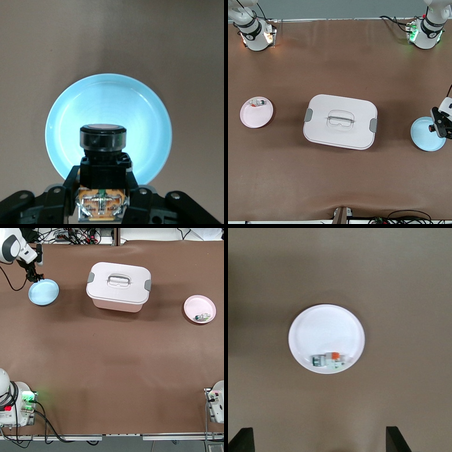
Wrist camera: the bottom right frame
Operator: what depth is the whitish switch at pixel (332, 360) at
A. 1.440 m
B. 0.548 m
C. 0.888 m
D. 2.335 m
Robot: B. 0.548 m
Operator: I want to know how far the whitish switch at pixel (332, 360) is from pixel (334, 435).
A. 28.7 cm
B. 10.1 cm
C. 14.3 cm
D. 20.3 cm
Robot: A. 28.7 cm
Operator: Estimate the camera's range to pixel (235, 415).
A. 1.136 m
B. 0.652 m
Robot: B. 0.652 m
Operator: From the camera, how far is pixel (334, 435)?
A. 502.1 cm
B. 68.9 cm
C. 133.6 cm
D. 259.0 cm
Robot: B. 68.9 cm
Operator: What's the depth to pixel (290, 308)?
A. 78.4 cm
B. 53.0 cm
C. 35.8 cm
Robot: B. 53.0 cm
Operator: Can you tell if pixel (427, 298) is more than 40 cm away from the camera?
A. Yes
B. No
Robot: A. Yes
